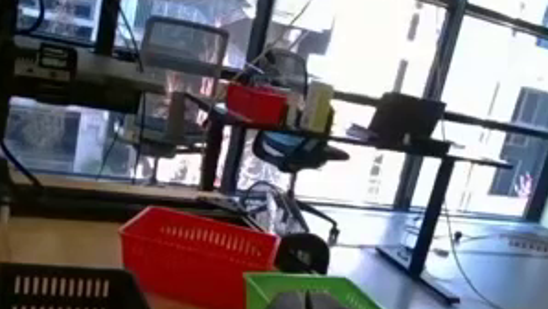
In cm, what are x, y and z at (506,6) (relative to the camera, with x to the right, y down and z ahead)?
(186.9, -117.8, 497.7)

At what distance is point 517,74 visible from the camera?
5.160m

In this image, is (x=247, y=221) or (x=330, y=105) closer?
(x=247, y=221)

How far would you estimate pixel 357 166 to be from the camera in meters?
4.353

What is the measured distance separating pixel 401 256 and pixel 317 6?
1.794 m

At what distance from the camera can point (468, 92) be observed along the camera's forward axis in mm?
5014

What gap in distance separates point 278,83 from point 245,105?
200 mm

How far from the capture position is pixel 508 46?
506.4cm

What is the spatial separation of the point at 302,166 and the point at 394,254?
1032mm

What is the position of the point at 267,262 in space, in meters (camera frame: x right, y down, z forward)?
(-0.007, 0.110, 0.599)

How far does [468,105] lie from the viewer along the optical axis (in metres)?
5.041

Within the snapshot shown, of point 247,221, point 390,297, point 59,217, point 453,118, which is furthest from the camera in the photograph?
point 453,118

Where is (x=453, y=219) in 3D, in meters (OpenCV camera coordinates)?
(1.457, 0.540, 4.867)

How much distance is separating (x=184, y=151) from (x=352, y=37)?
1.813 metres

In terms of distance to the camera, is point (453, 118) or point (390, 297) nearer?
point (390, 297)

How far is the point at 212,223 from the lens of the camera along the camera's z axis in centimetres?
66.7

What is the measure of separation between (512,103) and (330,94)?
311.8 centimetres

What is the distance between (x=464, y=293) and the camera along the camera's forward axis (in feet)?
11.180

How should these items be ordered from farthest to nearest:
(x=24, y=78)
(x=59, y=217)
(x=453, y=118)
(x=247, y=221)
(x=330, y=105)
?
(x=453, y=118)
(x=330, y=105)
(x=247, y=221)
(x=59, y=217)
(x=24, y=78)

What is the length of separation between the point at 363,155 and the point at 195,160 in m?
1.486

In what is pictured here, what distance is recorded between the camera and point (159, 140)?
10.341 ft

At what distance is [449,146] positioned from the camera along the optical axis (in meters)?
2.970

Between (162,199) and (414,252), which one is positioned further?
(414,252)
